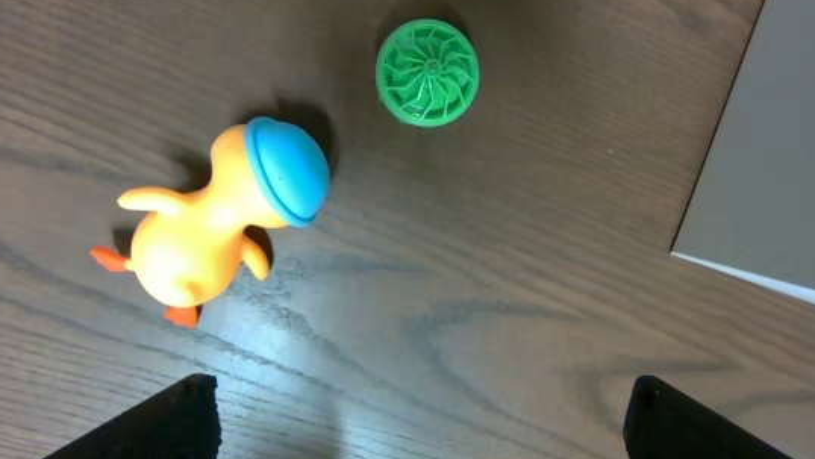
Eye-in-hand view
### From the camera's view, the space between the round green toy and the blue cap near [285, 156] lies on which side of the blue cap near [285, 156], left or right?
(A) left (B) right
B

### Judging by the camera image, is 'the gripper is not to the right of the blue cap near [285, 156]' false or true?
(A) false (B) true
A

